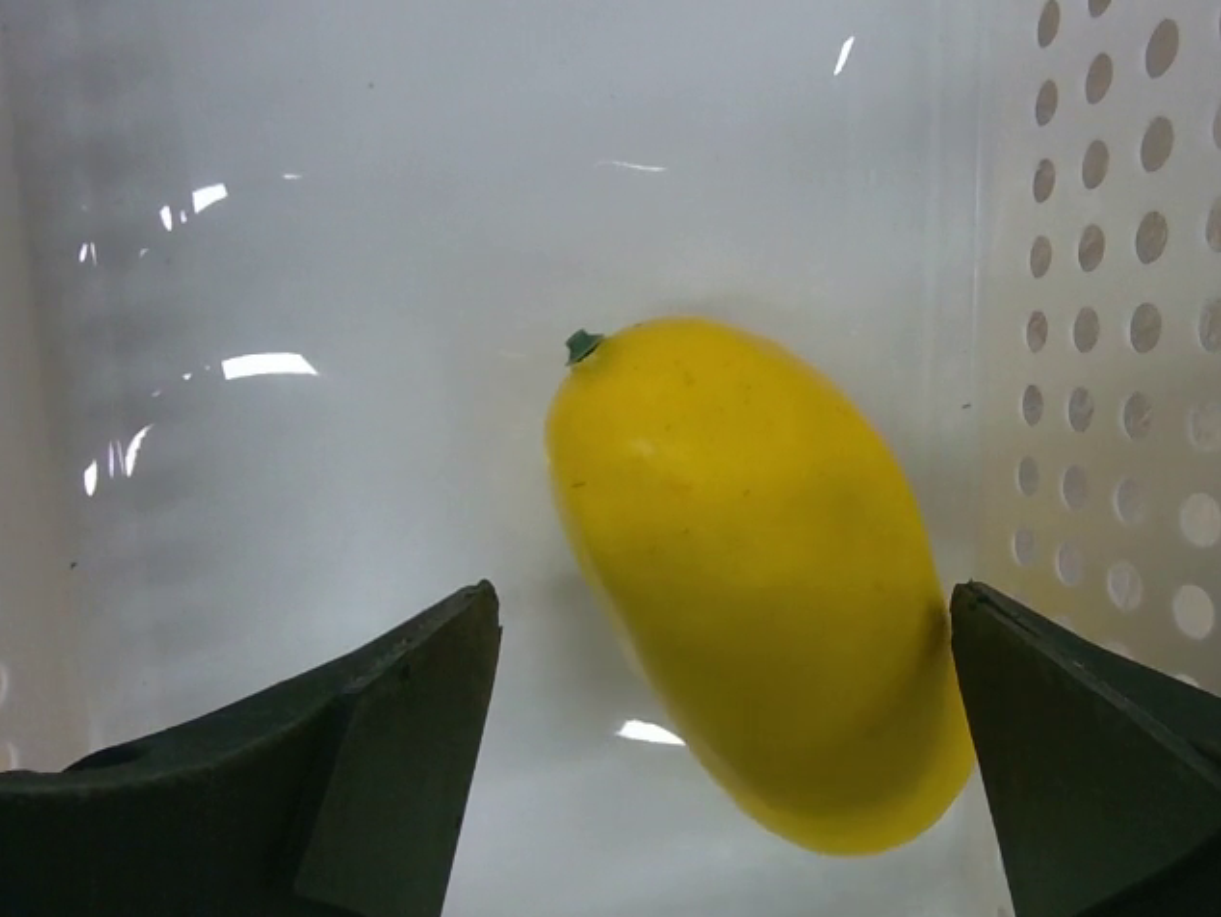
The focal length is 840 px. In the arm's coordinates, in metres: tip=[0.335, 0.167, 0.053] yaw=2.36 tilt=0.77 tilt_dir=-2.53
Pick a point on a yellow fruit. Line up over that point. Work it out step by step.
Yellow fruit: pixel (734, 499)
Spot straight below the gripper: (725, 621)
Gap right in the picture ≈ -0.002 m
Gap up in the picture ≈ 0.023 m
Picture right, in the arm's axes = (cos(yaw), sin(yaw)) = (cos(2.36), sin(2.36)) = (-0.710, 0.704)
Picture up, in the arm's axes = (-sin(yaw), cos(yaw)) = (-0.704, -0.710)
Move = gap right * picture right + gap up * picture up = -0.002 * (-0.710, 0.704) + 0.023 * (-0.704, -0.710) = (-0.015, -0.018) m
Target = tip + move = (0.335, 0.167) + (-0.015, -0.018) = (0.320, 0.149) m
Distance to move = sqrt((-0.015)^2 + (-0.018)^2) = 0.023 m
Lined up before moving (within 0.02 m)? 0.023 >= 0.02, so no
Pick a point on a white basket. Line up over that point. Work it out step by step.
White basket: pixel (247, 307)
Spot straight below the gripper: (725, 621)
Gap right in the picture ≈ -0.089 m
Gap up in the picture ≈ 0.057 m
Picture right, in the arm's axes = (cos(yaw), sin(yaw)) = (cos(2.36), sin(2.36)) = (-0.710, 0.704)
Picture up, in the arm's axes = (-sin(yaw), cos(yaw)) = (-0.704, -0.710)
Move = gap right * picture right + gap up * picture up = -0.089 * (-0.710, 0.704) + 0.057 * (-0.704, -0.710) = (0.023, -0.103) m
Target = tip + move = (0.335, 0.167) + (0.023, -0.103) = (0.358, 0.064) m
Distance to move = sqrt(0.023^2 + (-0.103)^2) = 0.106 m
Lined up before moving (within 0.02 m)? 0.106 >= 0.02, so no
